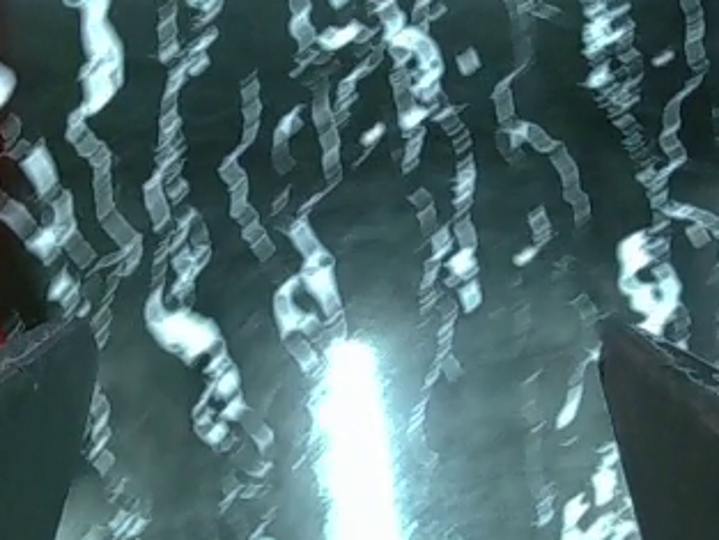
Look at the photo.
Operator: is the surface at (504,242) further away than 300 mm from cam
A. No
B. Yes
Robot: B. Yes
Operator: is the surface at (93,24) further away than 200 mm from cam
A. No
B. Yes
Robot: B. Yes
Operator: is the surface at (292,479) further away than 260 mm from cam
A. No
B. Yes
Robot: B. Yes
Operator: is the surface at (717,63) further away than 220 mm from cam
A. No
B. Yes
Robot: B. Yes
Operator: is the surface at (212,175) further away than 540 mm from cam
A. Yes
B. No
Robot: B. No
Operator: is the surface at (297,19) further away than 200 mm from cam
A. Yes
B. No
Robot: A. Yes
